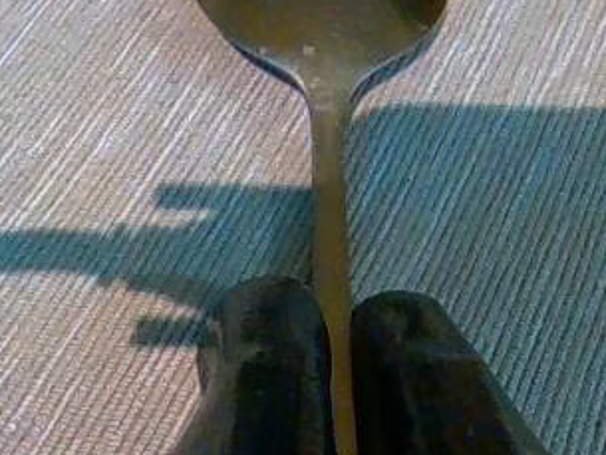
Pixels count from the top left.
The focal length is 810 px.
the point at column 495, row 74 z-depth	5.2 in
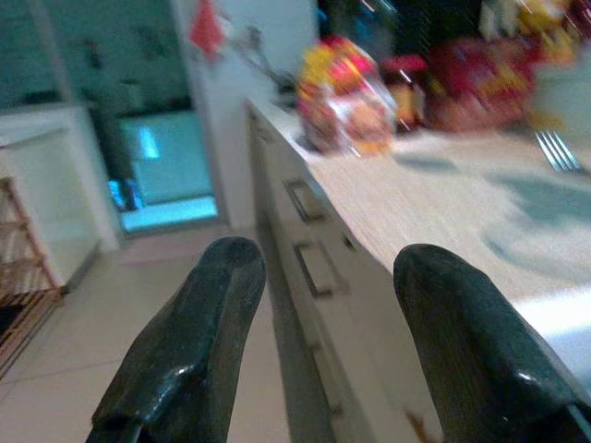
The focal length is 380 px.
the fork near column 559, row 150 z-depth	14.3 in
